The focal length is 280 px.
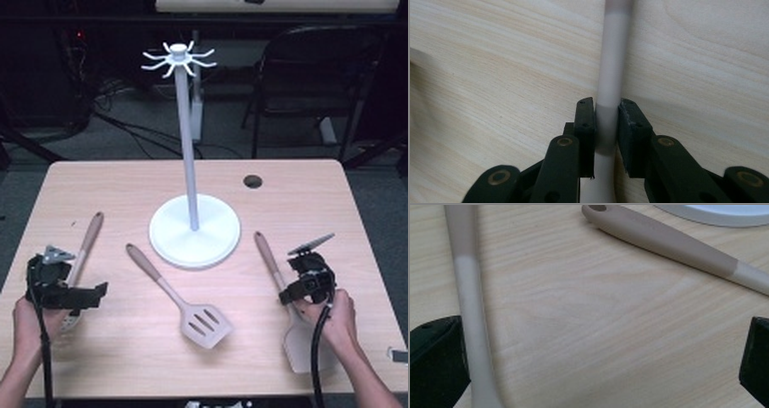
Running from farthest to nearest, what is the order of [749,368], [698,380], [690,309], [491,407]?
[690,309] > [698,380] > [491,407] > [749,368]

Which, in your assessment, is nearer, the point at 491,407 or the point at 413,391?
the point at 413,391

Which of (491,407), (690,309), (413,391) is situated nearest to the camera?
(413,391)

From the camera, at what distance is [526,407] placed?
6.32 inches

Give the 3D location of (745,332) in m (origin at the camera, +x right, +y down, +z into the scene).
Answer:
(0.105, 0.018, 0.191)

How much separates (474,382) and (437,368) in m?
0.08

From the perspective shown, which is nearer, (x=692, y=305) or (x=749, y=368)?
(x=749, y=368)

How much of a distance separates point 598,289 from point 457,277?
0.303ft

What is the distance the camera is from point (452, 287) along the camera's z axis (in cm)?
19.3

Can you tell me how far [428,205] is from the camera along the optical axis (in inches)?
8.88

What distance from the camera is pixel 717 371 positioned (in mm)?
178

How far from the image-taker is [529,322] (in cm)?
18.5

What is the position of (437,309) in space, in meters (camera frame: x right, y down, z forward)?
(-0.101, 0.002, 0.185)

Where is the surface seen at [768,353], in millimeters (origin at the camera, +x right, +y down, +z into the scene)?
(52, 14, 83)

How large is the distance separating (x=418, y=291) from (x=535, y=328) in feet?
0.28

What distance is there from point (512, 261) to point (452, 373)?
135 millimetres

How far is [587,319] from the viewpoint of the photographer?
189 millimetres

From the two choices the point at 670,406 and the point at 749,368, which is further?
the point at 670,406

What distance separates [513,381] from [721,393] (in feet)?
0.42

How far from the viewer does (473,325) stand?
0.16 m

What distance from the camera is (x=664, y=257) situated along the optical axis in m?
0.22

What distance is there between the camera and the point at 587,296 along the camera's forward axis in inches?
7.74

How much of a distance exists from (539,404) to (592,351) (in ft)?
0.15
